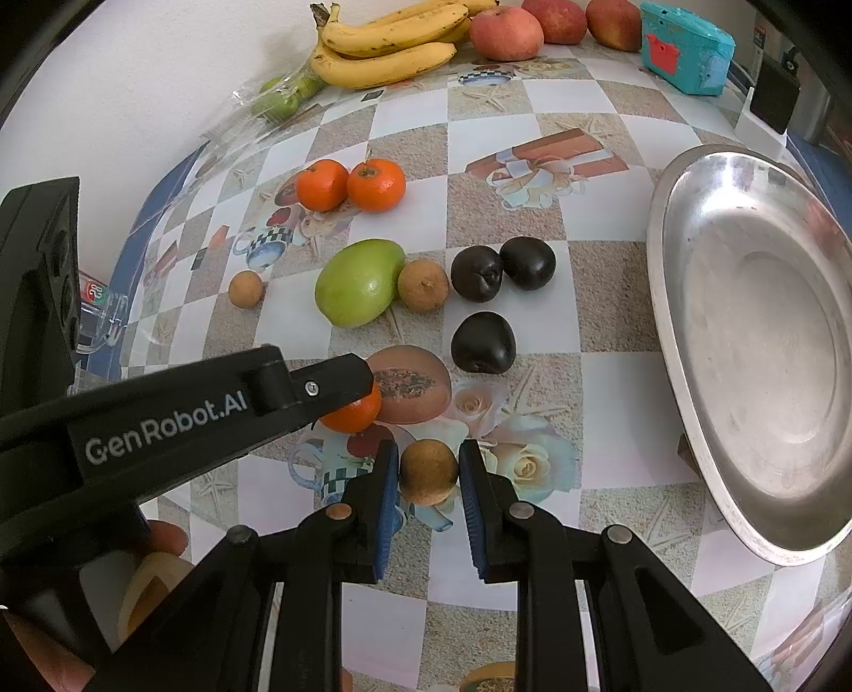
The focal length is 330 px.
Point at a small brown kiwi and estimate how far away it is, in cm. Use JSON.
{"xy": [424, 287], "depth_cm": 14.8}
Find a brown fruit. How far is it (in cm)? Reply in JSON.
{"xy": [427, 464], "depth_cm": 11.6}
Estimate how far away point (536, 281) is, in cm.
13.9
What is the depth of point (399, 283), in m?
0.15
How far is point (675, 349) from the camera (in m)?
0.10
